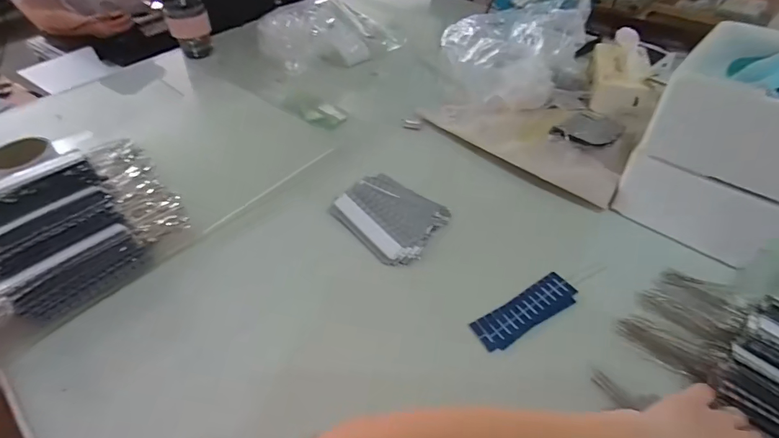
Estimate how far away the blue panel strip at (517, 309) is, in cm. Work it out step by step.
Opposite edges: (480, 341), (571, 285)
True size ≈ 12.2 cm
Size in pixels = √((571 − 480)² + (341 − 285)²) = 107 px
Focal length ≈ 430 px
Distance from the camera = focal length × true size / size in pixels = 430 × 12.2 / 107 = 49.0 cm
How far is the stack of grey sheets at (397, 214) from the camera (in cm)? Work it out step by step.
Opposite edges: (348, 188), (420, 256)
True size ≈ 13.6 cm
Size in pixels = √((420 − 348)² + (256 − 188)²) = 99 px
Distance from the camera = focal length × true size / size in pixels = 430 × 13.6 / 99 = 59.1 cm
